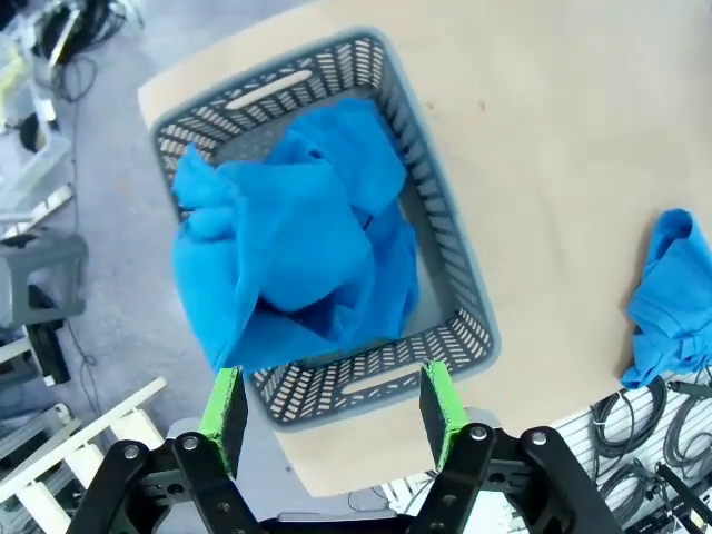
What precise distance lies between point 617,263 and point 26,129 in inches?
79.14

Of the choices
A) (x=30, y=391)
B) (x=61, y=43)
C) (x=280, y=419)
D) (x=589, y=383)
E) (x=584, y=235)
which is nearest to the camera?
(x=280, y=419)

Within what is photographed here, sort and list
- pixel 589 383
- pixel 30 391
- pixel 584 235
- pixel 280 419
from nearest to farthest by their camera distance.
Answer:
pixel 280 419, pixel 584 235, pixel 589 383, pixel 30 391

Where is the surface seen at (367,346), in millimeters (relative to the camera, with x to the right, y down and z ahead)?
(13, 87, 451)

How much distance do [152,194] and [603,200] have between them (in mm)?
1376

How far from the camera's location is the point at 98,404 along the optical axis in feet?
4.852

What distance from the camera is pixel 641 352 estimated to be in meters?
0.410

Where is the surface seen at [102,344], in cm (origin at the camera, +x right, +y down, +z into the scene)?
(-105.0, 31.1, 142.5)

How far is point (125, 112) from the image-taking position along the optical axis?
126.5 centimetres

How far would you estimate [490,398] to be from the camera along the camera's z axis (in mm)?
463

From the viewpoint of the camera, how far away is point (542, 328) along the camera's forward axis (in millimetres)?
446

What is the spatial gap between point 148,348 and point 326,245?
1.381m

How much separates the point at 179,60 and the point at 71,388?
1.493m

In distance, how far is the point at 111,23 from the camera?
120.1 cm

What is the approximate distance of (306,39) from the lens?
1.311ft

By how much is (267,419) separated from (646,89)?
0.588m

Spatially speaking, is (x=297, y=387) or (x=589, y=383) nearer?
(x=297, y=387)

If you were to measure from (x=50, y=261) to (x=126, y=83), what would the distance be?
72.2 cm

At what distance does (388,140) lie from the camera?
0.369 m

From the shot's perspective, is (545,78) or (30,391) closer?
(545,78)

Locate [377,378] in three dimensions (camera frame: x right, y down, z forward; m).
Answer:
(0.021, 0.106, 0.382)

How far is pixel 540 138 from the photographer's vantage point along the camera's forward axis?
0.408 meters
